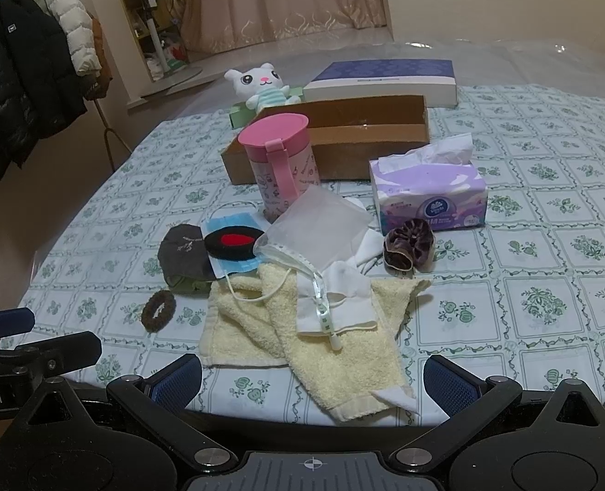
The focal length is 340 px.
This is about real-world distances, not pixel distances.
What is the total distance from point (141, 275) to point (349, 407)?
36.2 centimetres

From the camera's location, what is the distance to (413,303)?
1.105ft

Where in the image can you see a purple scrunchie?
(407, 247)

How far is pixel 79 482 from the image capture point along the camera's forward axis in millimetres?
42

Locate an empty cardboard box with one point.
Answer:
(359, 137)

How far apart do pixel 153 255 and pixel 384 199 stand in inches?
13.78

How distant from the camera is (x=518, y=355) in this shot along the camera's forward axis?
26.3 cm

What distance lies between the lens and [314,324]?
313 millimetres

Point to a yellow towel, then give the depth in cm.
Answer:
[313,334], 31.3 cm

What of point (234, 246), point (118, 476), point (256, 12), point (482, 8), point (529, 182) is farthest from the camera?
point (256, 12)

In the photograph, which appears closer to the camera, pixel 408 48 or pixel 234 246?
pixel 234 246

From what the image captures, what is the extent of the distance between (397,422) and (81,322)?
1.486 feet

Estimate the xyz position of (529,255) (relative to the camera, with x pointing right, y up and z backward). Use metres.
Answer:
(0.266, -0.007, -0.342)

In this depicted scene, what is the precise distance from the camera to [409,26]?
125.9 cm

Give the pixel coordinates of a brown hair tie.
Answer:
(158, 309)

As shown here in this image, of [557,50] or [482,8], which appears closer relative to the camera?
[557,50]

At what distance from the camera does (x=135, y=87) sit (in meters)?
1.720

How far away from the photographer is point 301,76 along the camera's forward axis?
1064 millimetres

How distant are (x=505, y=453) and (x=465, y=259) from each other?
0.342 metres

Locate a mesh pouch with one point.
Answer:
(318, 233)

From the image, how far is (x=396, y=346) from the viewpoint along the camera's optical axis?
0.295 metres

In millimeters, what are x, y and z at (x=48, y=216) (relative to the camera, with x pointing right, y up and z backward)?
(-1168, 159, -1265)
